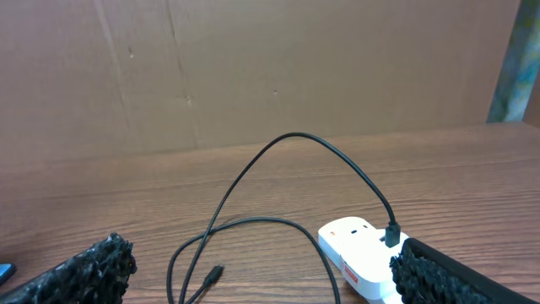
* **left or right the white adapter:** right
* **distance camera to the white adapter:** 0.316 meters
